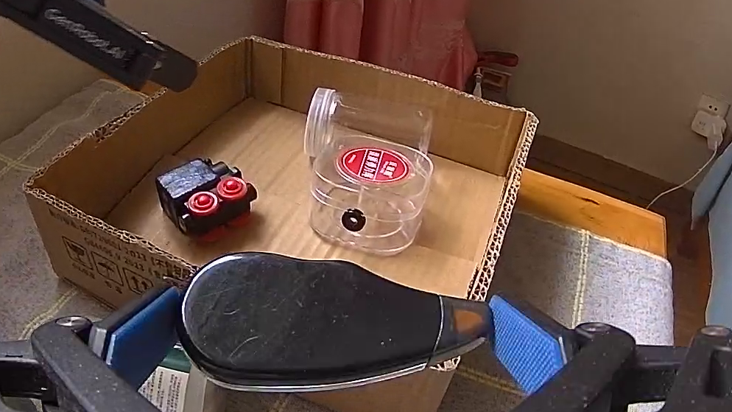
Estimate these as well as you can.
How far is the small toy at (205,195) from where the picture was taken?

From the lens, the small toy at (205,195) is about 33cm away.

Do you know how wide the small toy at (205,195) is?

The small toy at (205,195) is approximately 5cm in width.

